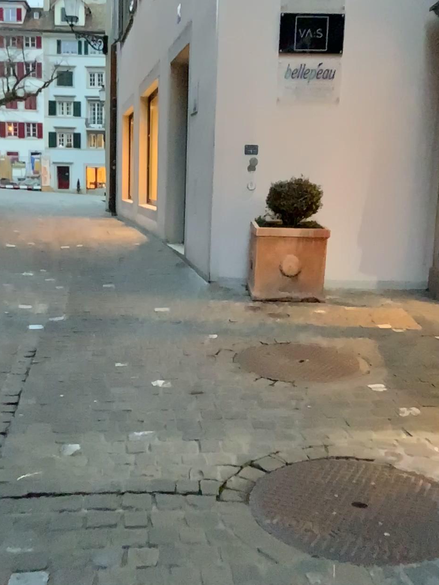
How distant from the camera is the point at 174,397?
349 cm

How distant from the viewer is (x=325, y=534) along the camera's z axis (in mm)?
2328

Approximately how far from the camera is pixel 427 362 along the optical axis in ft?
13.4

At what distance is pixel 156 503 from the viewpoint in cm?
251

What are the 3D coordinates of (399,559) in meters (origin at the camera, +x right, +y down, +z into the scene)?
(0.52, 0.78, 2.19)

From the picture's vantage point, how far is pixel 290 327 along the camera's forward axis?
15.7 feet

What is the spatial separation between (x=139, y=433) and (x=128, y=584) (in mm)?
1060

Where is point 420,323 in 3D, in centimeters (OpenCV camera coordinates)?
(129, 21, 487)

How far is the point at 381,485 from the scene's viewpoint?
267 cm

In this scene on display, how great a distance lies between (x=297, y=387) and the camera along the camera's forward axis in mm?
3688

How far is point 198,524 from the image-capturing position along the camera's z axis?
237 centimetres

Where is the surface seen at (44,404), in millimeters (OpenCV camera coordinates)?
(-797, 513, 3342)

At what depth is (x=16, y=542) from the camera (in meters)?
2.24
